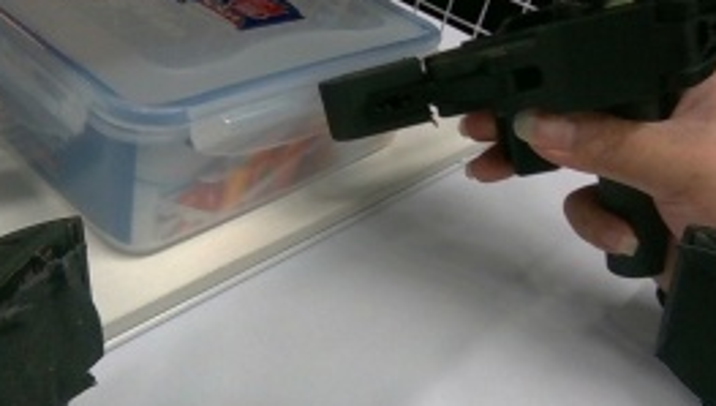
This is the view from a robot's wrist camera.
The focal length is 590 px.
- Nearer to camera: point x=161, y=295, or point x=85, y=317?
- Point x=85, y=317.
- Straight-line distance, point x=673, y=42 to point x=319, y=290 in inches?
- 6.2 inches.
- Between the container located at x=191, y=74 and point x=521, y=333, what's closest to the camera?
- The container located at x=191, y=74.
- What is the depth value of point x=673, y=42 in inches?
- 7.4 inches.
